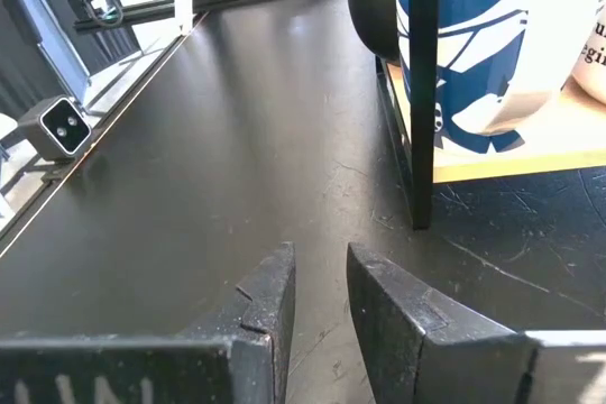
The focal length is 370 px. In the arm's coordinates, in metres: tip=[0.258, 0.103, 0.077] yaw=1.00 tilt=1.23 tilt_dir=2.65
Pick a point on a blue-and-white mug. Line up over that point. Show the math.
Blue-and-white mug: pixel (512, 40)
Going straight down, the gripper lands at: (359, 381)
Offset right in the picture: about 0.082 m
Offset up in the picture: about 0.078 m
Picture right, in the arm's axes = (cos(yaw), sin(yaw)) = (cos(1.00), sin(1.00)) = (0.540, 0.841)
Picture up, in the arm's axes = (-sin(yaw), cos(yaw)) = (-0.841, 0.540)
Move = offset right * picture right + offset up * picture up = 0.082 * (0.540, 0.841) + 0.078 * (-0.841, 0.540) = (-0.021, 0.111) m
Target = tip + move = (0.258, 0.103) + (-0.021, 0.111) = (0.237, 0.214) m
Length of the move = sqrt((-0.021)^2 + 0.111^2) = 0.113 m
Already lined up (within 0.02 m)? 0.113 >= 0.02, so no
